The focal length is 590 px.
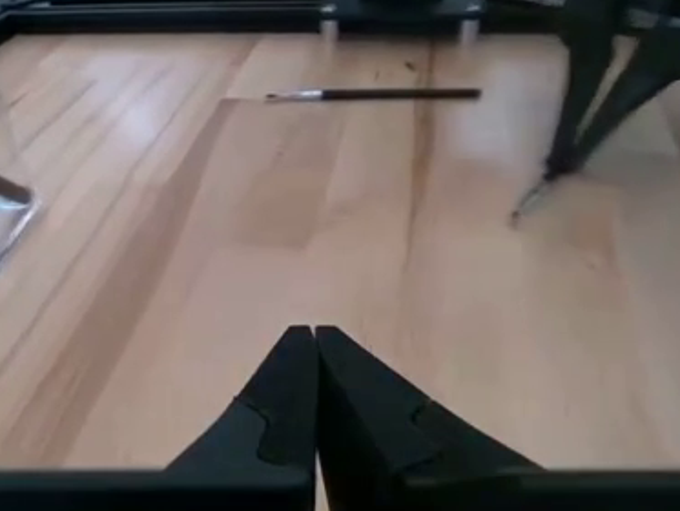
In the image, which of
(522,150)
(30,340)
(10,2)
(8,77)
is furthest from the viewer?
(10,2)

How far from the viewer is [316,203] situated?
314mm

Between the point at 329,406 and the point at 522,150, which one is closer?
the point at 329,406

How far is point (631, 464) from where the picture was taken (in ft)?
0.678

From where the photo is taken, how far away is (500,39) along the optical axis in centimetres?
45.8

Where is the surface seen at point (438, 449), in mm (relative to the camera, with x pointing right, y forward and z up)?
(10, 64, -21)

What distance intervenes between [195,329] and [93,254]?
0.261 ft

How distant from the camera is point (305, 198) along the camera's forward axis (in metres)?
0.317

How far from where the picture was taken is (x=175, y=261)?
281mm

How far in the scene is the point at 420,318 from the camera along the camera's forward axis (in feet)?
0.834

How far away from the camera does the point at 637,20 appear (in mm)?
310

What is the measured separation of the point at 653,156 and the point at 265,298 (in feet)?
0.742

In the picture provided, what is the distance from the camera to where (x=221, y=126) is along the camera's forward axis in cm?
37.7

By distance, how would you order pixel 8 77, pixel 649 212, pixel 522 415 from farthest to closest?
pixel 8 77 > pixel 649 212 > pixel 522 415

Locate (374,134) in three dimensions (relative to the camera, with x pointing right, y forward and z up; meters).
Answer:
(0.020, 0.365, 0.074)

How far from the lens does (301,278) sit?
27.3cm

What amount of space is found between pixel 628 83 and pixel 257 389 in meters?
0.290

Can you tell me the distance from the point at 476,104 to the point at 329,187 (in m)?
0.125

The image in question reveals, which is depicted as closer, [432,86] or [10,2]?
[432,86]

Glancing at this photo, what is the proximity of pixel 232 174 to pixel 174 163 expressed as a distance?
0.132ft

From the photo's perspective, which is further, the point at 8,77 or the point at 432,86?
the point at 8,77

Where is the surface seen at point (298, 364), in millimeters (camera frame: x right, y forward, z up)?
(-6, 87, -16)

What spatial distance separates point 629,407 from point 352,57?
0.315 m
